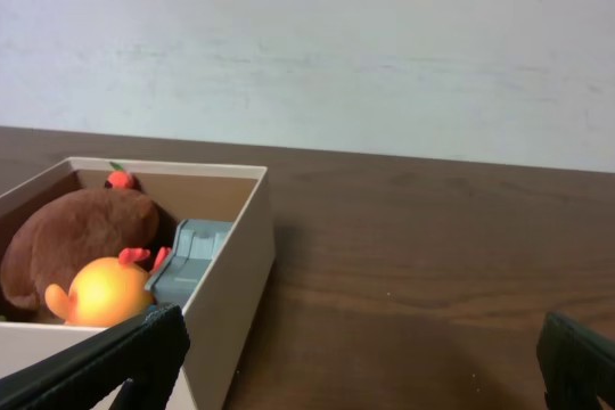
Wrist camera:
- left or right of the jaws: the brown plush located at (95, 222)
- Left.
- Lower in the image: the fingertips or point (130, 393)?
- Point (130, 393).
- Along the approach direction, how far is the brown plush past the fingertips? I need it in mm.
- 168 millimetres.
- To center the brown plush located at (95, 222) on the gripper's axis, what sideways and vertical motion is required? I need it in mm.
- 195 millimetres left; 55 millimetres down.
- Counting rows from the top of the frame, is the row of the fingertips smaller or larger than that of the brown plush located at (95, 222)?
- Larger.
